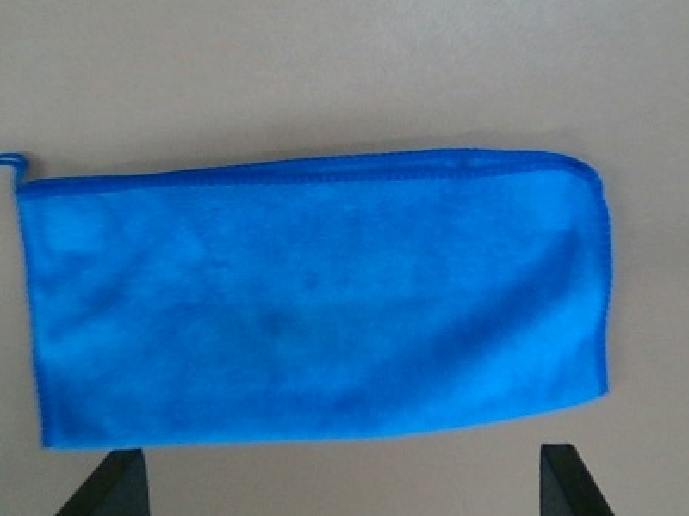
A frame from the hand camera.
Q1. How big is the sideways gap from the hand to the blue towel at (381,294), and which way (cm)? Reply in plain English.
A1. In the left-right direction, the blue towel at (381,294) is displaced from the claw by 0.9 cm to the right.

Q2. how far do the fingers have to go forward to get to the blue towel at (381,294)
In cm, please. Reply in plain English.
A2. In the pointing direction, the distance still to close between the jaws and the blue towel at (381,294) is 18.1 cm.

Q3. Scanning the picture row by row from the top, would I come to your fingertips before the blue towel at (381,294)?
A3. No.

